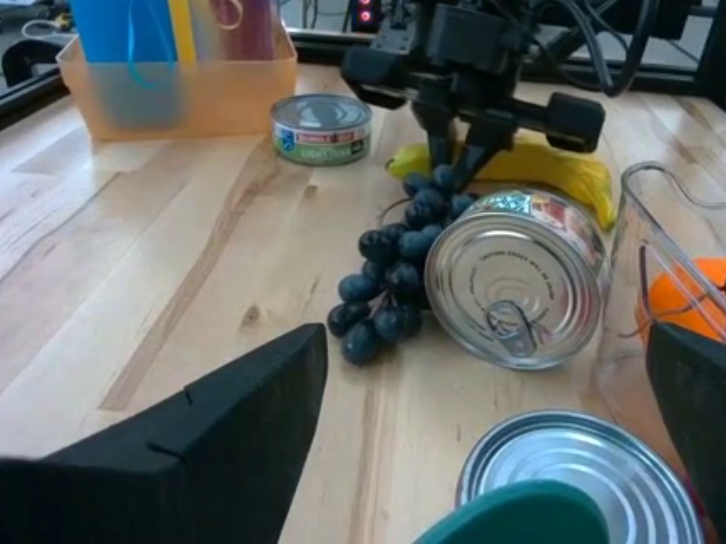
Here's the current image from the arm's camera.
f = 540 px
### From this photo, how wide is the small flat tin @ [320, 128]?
Approximately 8.0 cm.

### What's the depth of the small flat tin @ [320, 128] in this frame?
Approximately 44.4 cm.

